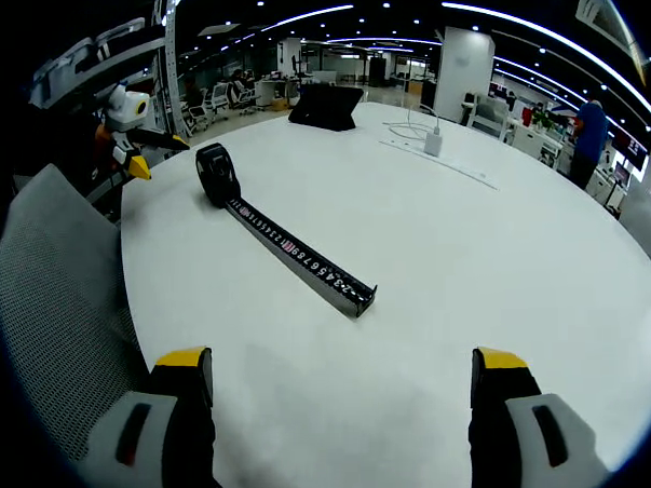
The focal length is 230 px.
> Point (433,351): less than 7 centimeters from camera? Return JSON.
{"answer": false}
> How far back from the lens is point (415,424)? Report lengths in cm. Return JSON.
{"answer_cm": 11.8}
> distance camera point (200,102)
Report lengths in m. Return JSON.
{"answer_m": 3.423}
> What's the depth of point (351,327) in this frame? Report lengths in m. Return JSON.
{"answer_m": 0.183}
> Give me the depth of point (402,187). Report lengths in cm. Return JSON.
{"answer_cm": 35.1}
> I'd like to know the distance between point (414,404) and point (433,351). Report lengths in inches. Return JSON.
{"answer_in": 1.9}
